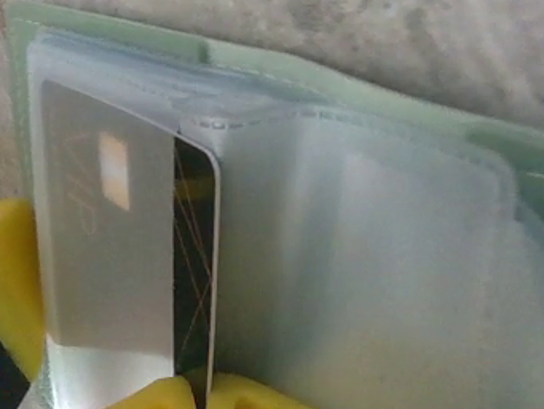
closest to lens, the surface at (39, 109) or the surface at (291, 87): the surface at (291, 87)
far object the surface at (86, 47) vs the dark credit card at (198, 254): the surface at (86, 47)
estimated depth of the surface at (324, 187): 3.2 inches
